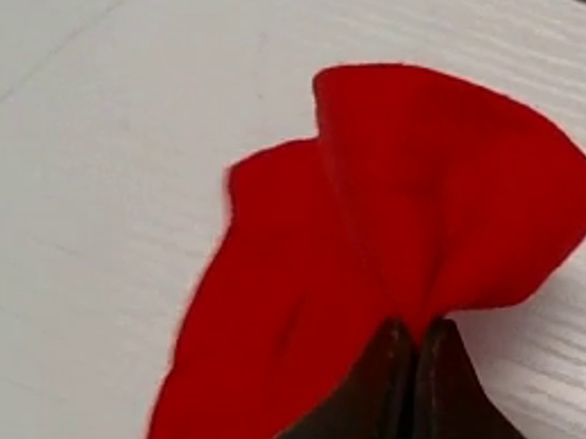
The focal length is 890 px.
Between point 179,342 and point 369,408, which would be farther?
point 179,342

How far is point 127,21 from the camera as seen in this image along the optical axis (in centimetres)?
26.9

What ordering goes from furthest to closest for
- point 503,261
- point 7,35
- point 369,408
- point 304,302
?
point 7,35, point 304,302, point 503,261, point 369,408

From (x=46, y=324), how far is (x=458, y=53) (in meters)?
0.133

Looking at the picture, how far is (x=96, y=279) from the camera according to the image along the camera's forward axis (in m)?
0.251

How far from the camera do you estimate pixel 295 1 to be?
0.258m

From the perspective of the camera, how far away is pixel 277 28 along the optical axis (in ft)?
0.842

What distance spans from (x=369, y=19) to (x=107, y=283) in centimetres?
10.2

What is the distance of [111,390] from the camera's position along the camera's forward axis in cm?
24.2

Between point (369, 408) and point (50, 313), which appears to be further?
point (50, 313)

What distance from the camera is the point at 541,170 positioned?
6.37 inches

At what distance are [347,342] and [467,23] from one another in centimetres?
9.4

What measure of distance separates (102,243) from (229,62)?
0.200ft

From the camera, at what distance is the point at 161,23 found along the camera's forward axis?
0.266 metres

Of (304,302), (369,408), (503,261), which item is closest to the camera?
(369,408)

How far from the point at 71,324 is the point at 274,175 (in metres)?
0.067

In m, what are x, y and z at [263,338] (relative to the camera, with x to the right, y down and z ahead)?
(-0.007, 0.031, 0.232)

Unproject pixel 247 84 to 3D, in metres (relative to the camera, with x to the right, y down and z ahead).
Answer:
(-0.012, -0.037, 0.254)

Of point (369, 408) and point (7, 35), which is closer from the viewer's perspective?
point (369, 408)

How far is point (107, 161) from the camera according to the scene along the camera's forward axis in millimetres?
259

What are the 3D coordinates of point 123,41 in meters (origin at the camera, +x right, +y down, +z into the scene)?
(-0.047, -0.051, 0.267)

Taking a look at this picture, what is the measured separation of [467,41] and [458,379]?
150mm

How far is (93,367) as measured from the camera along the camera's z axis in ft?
0.803
